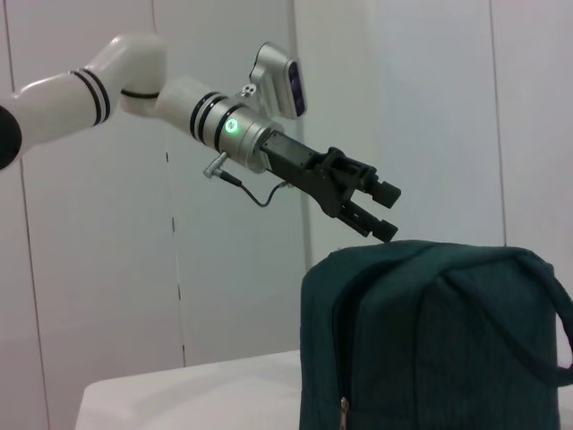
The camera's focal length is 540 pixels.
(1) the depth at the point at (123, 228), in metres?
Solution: It's about 1.486 metres away.
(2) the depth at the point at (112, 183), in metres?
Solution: It's about 1.469 metres away.
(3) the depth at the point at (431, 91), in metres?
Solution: It's about 0.828 metres away.
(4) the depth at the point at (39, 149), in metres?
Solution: It's about 1.431 metres away.
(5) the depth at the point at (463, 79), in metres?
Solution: It's about 0.749 metres away.
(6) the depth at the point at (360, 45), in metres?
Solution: It's about 1.049 metres away.
